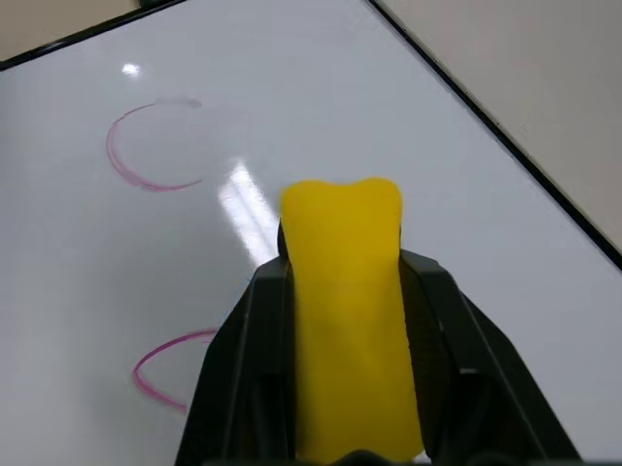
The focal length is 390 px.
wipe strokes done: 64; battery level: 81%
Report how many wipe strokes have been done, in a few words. 64 wipe strokes
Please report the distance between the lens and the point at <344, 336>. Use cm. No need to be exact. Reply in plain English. It's about 8 cm away.
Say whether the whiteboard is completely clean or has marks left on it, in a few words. It has marks left on it.
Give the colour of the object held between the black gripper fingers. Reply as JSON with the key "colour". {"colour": "yellow"}
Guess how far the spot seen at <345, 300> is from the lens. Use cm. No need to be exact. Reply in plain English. Its depth is about 9 cm.
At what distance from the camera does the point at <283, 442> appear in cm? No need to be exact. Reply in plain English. Its depth is about 7 cm.
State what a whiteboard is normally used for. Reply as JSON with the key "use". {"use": "writing and drawing with erasable markers"}
